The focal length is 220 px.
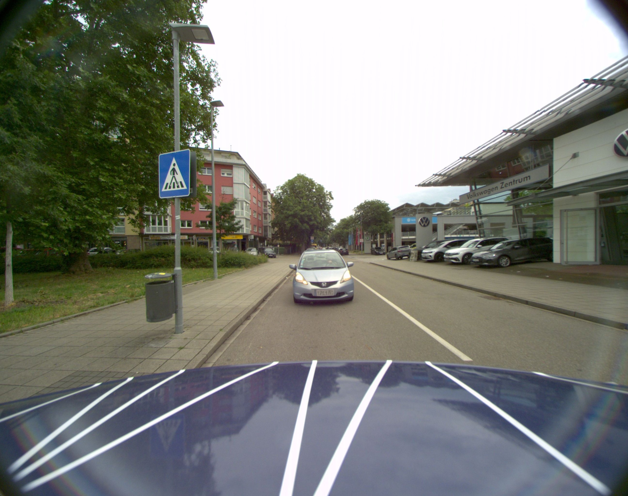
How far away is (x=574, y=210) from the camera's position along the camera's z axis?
33.1ft

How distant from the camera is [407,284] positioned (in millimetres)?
9964

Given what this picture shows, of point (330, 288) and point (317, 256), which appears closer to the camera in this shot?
point (330, 288)

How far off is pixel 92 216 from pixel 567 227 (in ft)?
64.6

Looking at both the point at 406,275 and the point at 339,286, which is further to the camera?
the point at 406,275

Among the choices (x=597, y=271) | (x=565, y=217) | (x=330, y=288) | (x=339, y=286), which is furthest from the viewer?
(x=565, y=217)

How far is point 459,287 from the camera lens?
847 cm

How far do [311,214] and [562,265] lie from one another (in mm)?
33665

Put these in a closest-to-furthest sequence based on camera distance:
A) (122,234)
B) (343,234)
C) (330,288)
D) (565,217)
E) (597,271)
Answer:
(330,288), (597,271), (565,217), (122,234), (343,234)

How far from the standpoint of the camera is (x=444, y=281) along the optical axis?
9968 millimetres

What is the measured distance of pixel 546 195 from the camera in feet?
31.6

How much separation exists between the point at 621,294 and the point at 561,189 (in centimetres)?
643

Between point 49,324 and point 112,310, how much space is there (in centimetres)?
107

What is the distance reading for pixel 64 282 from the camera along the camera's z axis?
10.3 m

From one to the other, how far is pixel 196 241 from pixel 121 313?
32.8 metres

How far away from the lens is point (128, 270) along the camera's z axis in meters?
13.8

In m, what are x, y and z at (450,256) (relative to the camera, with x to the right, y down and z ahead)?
(9.37, 0.39, 15.34)

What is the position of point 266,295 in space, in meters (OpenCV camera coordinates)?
(-1.68, 1.56, 7.65)

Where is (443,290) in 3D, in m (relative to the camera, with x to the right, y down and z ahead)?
(4.97, 1.55, 8.51)

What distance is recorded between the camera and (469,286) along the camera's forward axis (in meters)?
8.65

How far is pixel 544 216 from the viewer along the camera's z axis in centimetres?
1860

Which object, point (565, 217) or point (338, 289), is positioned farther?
point (565, 217)

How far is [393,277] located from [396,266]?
19.0ft
